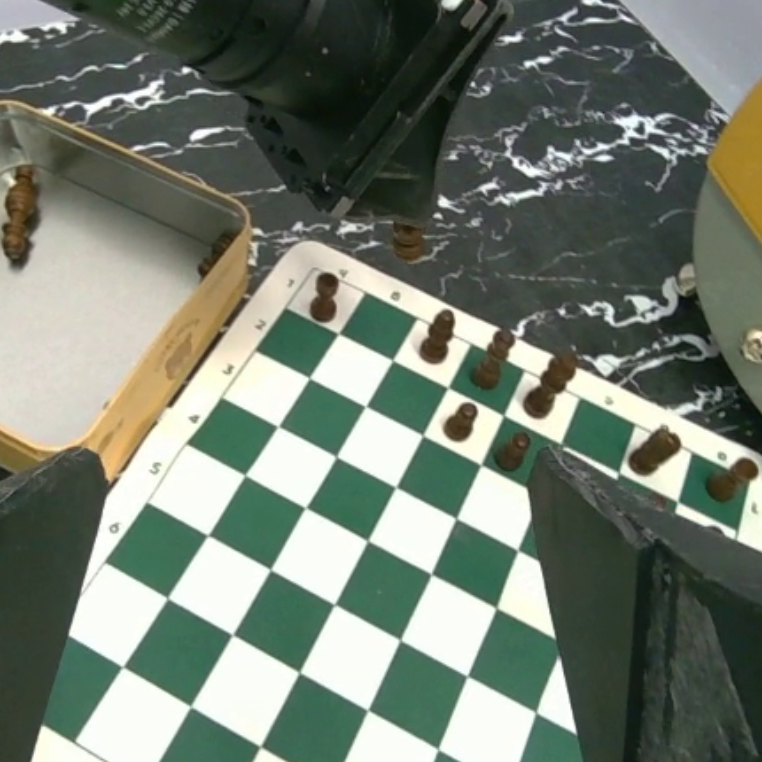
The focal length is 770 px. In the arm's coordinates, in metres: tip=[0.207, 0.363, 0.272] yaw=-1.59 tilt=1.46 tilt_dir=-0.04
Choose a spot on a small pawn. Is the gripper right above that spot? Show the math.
Small pawn: pixel (509, 456)
Going straight down, the gripper lands at: (269, 710)
Offset right in the image ≈ 0.128 m
Offset up in the image ≈ 0.130 m
Image right, in the arm's axes = (cos(yaw), sin(yaw)) = (cos(-1.59), sin(-1.59)) = (-0.019, -1.000)
Image up, in the arm's axes = (-sin(yaw), cos(yaw)) = (1.000, -0.019)
Move = offset right × image right + offset up × image up = 0.128 × (-0.019, -1.000) + 0.130 × (1.000, -0.019) = (0.128, -0.130) m
Target = tip + move = (0.207, 0.363) + (0.128, -0.130) = (0.335, 0.233) m
Length of the move = √(0.128² + (-0.130)²) = 0.182 m
Lined up (within 0.02 m)? 0.182 ≥ 0.02, so no
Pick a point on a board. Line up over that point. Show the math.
Board: pixel (311, 651)
Going straight down, the gripper lands at: (269, 710)
Offset right in the image ≈ 0.018 m
Offset up in the image ≈ 0.026 m
Image right, in the arm's axes = (cos(yaw), sin(yaw)) = (cos(-1.59), sin(-1.59)) = (-0.019, -1.000)
Image up, in the arm's axes = (-sin(yaw), cos(yaw)) = (1.000, -0.019)
Move = offset right × image right + offset up × image up = 0.018 × (-0.019, -1.000) + 0.026 × (1.000, -0.019) = (0.026, -0.018) m
Target = tip + move = (0.207, 0.363) + (0.026, -0.018) = (0.233, 0.345) m
Length of the move = √(0.026² + (-0.018)²) = 0.032 m
Lined up before moving (within 0.02 m)? 0.032 ≥ 0.02, so no
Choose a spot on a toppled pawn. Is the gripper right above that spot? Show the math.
Toppled pawn: pixel (442, 330)
Going straight down, the gripper lands at: (269, 710)
Offset right in the image ≈ 0.089 m
Offset up in the image ≈ 0.198 m
Image right, in the arm's axes = (cos(yaw), sin(yaw)) = (cos(-1.59), sin(-1.59)) = (-0.019, -1.000)
Image up, in the arm's axes = (-sin(yaw), cos(yaw)) = (1.000, -0.019)
Move = offset right × image right + offset up × image up = 0.089 × (-0.019, -1.000) + 0.198 × (1.000, -0.019) = (0.196, -0.093) m
Target = tip + move = (0.207, 0.363) + (0.196, -0.093) = (0.403, 0.270) m
Length of the move = √(0.196² + (-0.093)²) = 0.217 m
Lined up (within 0.02 m)? 0.217 ≥ 0.02, so no
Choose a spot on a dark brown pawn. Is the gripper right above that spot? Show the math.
Dark brown pawn: pixel (321, 309)
Going straight down, the gripper lands at: (269, 710)
Offset right in the image ≈ 0.021 m
Offset up in the image ≈ 0.224 m
Image right, in the arm's axes = (cos(yaw), sin(yaw)) = (cos(-1.59), sin(-1.59)) = (-0.019, -1.000)
Image up, in the arm's axes = (-sin(yaw), cos(yaw)) = (1.000, -0.019)
Move = offset right × image right + offset up × image up = 0.021 × (-0.019, -1.000) + 0.224 × (1.000, -0.019) = (0.224, -0.025) m
Target = tip + move = (0.207, 0.363) + (0.224, -0.025) = (0.431, 0.338) m
Length of the move = √(0.224² + (-0.025)²) = 0.225 m
Lined up (within 0.02 m)? 0.225 ≥ 0.02, so no
